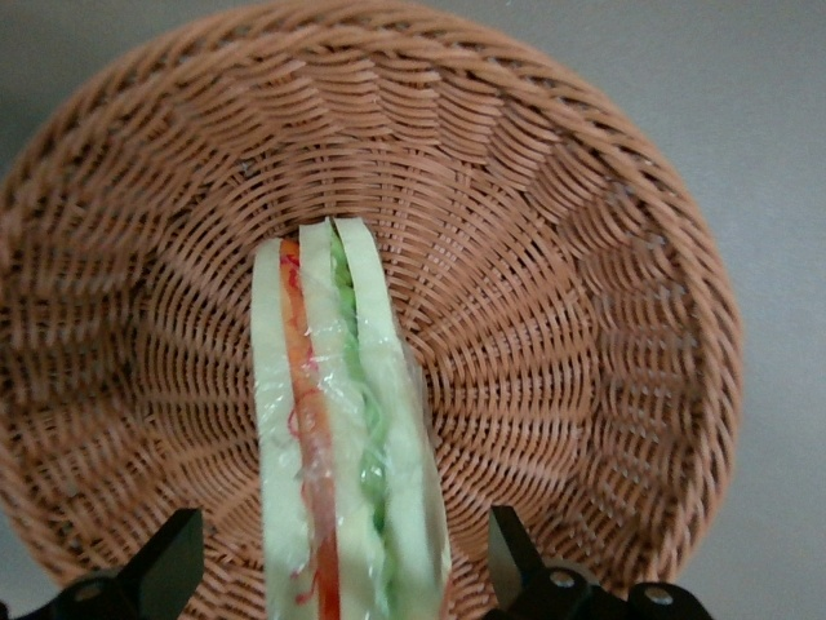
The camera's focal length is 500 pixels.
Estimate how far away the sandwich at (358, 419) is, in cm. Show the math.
Real size ~ 5.1 cm
Edge pixels: (257, 426), (423, 416)
Size in pixels = sqrt((423 - 257)**2 + (426 - 416)**2) = 166 px
Depth = focal length * real size / size in pixels = 500 * 5.1 / 166 = 15.4 cm
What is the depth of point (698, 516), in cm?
19.6
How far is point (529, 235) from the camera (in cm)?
21.1
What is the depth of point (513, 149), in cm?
19.2
